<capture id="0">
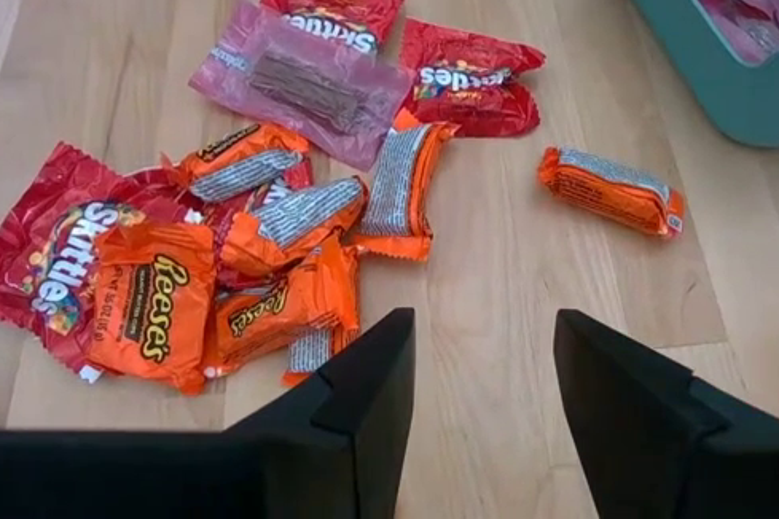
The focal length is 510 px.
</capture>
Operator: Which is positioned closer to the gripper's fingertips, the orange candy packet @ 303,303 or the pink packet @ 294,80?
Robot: the orange candy packet
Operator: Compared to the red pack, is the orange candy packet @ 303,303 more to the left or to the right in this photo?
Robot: left
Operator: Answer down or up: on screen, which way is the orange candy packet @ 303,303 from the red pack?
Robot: down
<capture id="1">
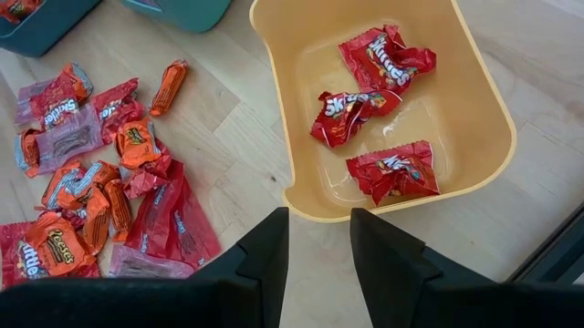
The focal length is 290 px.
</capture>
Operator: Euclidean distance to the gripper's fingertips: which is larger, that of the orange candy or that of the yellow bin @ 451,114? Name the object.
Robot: the orange candy
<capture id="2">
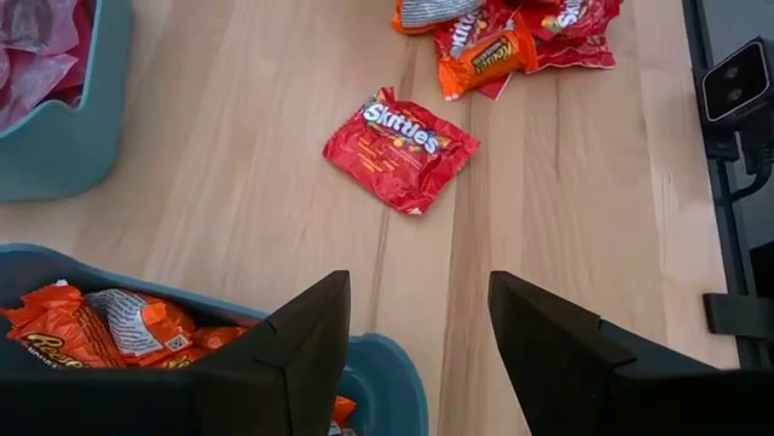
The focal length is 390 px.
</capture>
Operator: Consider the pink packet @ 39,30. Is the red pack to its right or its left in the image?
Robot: right
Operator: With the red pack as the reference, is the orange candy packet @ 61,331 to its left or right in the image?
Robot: left
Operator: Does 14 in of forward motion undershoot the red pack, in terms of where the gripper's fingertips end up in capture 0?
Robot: nope
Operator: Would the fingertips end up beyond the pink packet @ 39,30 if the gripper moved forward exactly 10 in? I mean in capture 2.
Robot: yep
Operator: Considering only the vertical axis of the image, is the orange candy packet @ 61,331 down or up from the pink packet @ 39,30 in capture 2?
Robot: down
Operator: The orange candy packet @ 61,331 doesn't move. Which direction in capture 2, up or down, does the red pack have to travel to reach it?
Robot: down
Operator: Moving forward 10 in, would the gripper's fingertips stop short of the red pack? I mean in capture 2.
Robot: nope
